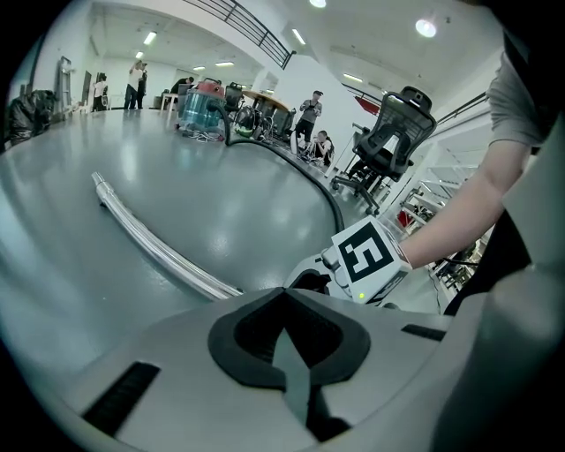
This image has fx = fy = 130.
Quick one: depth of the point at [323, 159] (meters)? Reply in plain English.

The range from the camera to the point at [323, 159] is 2.664 m.

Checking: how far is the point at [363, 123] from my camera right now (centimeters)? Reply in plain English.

The point at [363, 123] is at a depth of 345.8 cm.

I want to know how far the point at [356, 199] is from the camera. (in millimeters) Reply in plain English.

The range from the camera to the point at [356, 199] is 1422 mm.

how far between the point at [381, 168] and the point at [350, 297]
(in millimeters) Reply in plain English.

The actual distance between the point at [381, 168] and the point at [350, 297] is close to 1279 mm.

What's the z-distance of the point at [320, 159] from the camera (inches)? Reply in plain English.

The estimated depth of the point at [320, 159] from the camera is 95.9 in.

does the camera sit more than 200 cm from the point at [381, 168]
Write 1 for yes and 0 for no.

0

